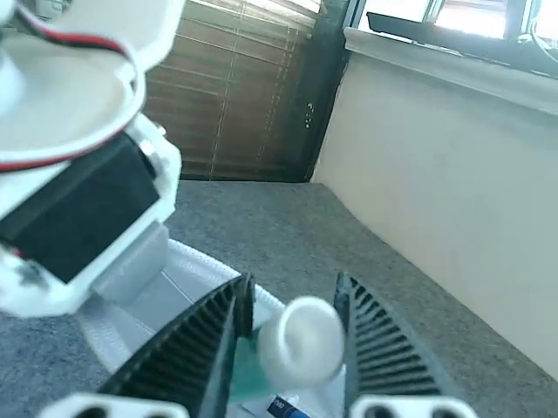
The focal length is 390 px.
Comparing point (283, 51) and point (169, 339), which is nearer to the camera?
point (169, 339)

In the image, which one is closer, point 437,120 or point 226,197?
point 437,120

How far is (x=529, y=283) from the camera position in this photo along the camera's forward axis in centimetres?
42.6

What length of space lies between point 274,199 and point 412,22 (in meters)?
0.310

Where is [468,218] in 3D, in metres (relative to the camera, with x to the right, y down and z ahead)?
(0.219, 0.011, 0.482)

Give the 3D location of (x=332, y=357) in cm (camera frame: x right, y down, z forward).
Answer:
(1.1, 3.9, 10.3)

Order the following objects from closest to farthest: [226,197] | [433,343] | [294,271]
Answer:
1. [433,343]
2. [294,271]
3. [226,197]

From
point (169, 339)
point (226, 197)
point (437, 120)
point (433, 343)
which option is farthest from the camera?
point (226, 197)

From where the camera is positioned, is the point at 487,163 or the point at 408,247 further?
the point at 408,247

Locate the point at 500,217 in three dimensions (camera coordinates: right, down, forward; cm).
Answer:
(24.0, 0.9, 45.0)

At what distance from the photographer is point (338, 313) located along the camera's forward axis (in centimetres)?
11.2

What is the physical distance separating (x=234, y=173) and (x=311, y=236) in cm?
21.4

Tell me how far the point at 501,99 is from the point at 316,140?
32.0 cm

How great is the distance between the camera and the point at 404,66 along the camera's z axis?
0.529 m

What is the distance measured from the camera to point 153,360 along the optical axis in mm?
86

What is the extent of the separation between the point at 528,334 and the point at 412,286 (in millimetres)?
131

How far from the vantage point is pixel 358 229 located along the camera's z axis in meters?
0.605

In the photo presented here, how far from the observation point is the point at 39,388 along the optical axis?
261 mm

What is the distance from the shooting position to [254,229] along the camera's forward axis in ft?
1.706

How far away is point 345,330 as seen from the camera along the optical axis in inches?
4.14

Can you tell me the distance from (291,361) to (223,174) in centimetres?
59.2

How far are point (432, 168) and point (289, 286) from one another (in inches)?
9.88

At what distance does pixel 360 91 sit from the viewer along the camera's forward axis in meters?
0.624
